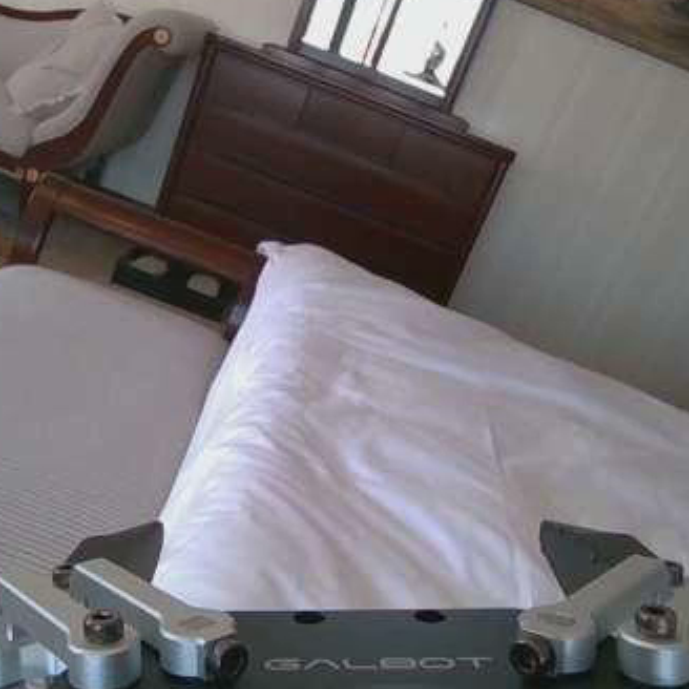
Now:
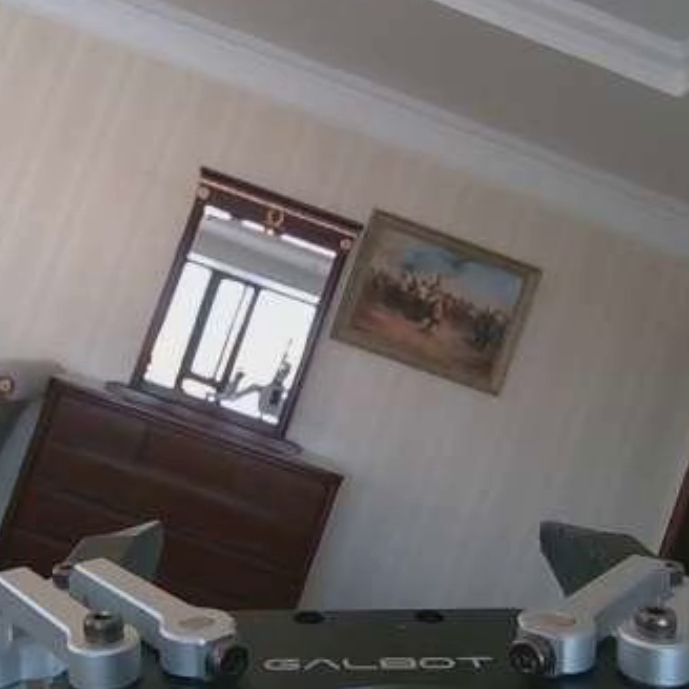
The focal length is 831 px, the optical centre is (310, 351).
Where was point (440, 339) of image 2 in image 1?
[640, 1]
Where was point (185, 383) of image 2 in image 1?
[343, 49]
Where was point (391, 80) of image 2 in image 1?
out of view
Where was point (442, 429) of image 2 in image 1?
[628, 110]
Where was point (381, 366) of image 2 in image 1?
[566, 33]
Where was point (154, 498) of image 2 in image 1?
[312, 171]
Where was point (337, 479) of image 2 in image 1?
[507, 155]
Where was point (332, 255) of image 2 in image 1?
out of view
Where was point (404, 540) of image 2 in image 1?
[570, 230]
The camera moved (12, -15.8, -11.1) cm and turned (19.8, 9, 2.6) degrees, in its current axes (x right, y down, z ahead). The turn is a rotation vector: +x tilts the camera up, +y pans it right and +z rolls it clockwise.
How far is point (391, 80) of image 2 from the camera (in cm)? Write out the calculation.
Match in image 1: out of view, so can't triangulate
Depth: about 350.4 cm
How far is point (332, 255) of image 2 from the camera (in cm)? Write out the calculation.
Match in image 1: out of view, so can't triangulate
Depth: about 363.4 cm
